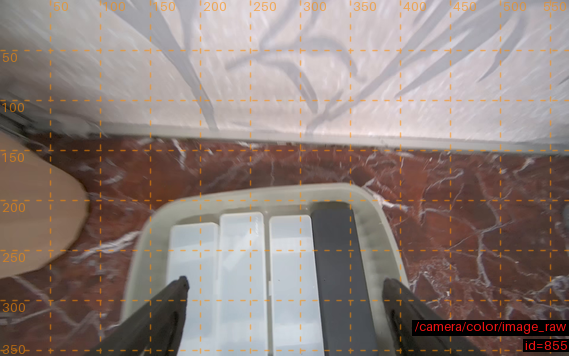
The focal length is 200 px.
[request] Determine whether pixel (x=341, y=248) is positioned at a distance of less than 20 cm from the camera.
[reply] Nope.
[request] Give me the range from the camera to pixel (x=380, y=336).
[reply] 27 cm.
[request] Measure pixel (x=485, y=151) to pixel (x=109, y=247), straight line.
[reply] 72 cm.
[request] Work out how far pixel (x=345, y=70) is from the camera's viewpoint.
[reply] 30 cm.
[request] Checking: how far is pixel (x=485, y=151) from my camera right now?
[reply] 41 cm.
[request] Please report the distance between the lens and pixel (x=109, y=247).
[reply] 32 cm.
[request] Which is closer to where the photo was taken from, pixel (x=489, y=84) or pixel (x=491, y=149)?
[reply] Pixel (x=489, y=84).
